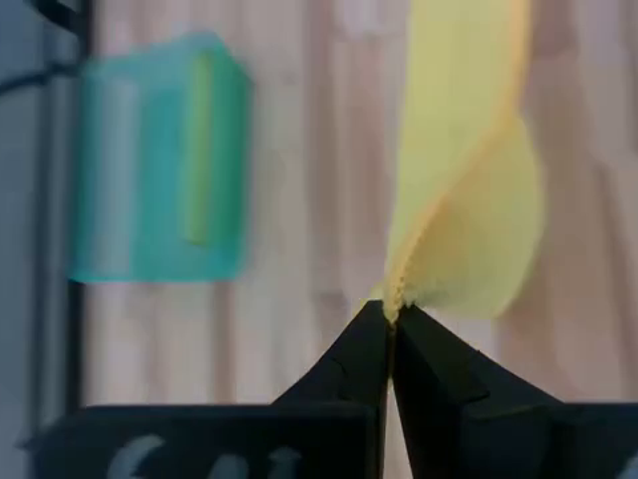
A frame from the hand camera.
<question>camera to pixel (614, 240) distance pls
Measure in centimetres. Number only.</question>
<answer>32.2</answer>
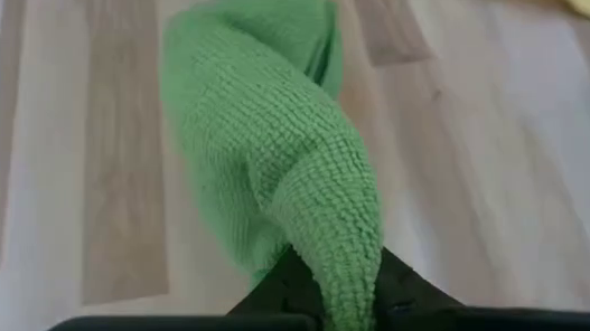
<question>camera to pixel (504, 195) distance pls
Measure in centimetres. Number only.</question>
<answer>20.0</answer>
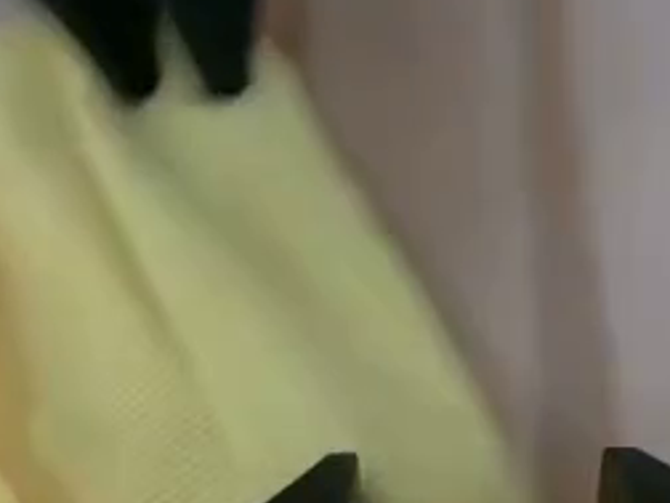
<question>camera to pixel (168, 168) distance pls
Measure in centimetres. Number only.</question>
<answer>17.6</answer>
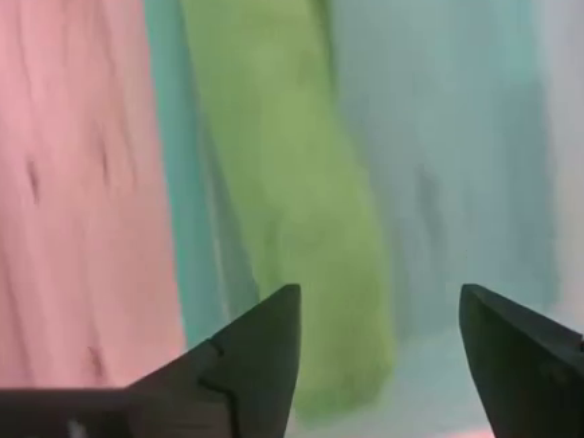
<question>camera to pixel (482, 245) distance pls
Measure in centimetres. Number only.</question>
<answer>20.4</answer>
